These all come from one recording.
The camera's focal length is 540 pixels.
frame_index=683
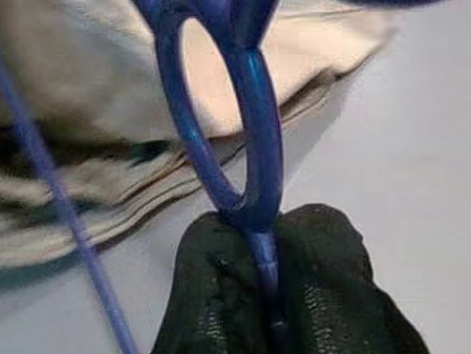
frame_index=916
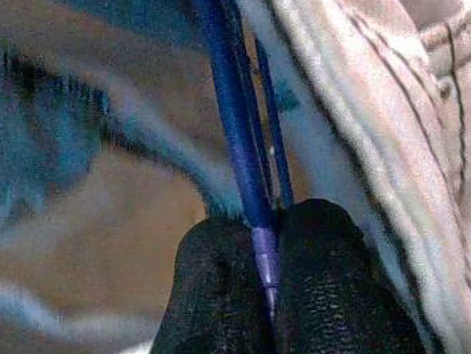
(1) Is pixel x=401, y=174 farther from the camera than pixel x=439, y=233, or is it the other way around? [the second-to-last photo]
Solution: pixel x=401, y=174
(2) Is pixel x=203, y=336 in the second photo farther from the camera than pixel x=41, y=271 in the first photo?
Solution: no
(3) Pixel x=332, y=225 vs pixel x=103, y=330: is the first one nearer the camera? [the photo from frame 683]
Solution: yes
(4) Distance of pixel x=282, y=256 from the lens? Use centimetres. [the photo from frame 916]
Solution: 7.6 centimetres
